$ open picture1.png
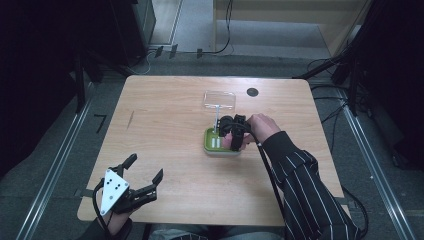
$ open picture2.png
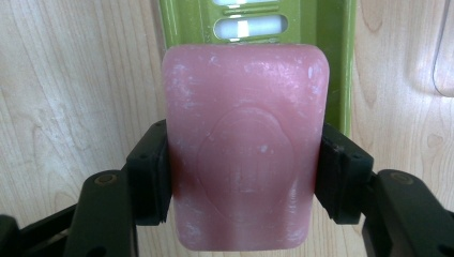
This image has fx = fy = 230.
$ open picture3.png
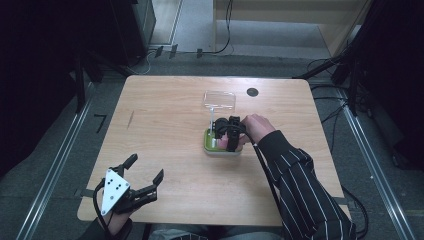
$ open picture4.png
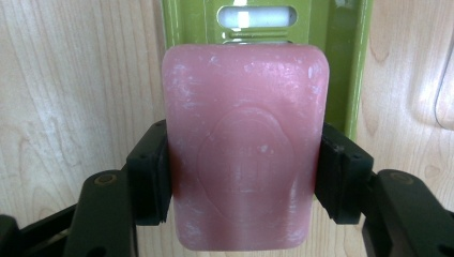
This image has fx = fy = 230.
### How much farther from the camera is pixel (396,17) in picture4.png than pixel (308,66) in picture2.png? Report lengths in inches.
3.3 in.

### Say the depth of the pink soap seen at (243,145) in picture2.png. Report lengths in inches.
2.5 in.

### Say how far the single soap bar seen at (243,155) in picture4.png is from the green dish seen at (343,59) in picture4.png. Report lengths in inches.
3.3 in.

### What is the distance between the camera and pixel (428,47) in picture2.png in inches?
6.3 in.

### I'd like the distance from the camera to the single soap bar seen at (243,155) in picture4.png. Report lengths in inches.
2.6 in.

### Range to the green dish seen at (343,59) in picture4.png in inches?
4.5 in.

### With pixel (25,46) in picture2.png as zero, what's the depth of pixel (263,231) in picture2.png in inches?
-2.2 in.

